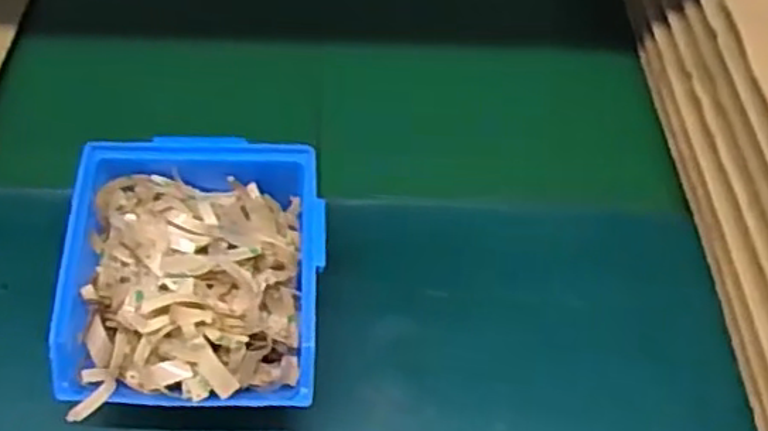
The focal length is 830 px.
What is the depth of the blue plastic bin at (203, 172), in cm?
42.1
